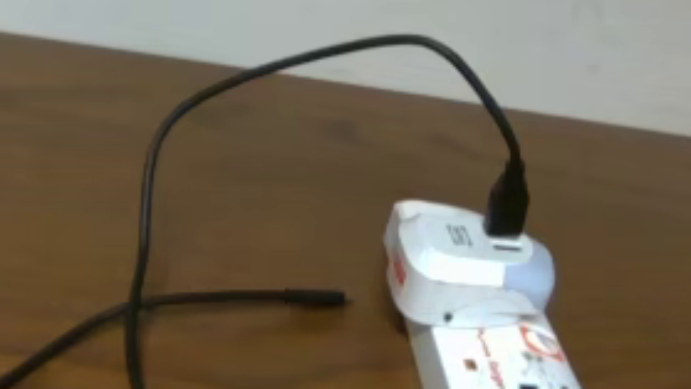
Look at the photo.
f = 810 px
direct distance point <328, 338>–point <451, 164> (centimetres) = 21
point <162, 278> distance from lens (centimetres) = 38
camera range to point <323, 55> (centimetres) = 61
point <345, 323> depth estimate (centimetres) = 38
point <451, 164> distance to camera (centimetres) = 55
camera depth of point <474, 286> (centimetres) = 35
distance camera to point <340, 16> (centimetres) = 61
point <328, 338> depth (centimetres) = 37
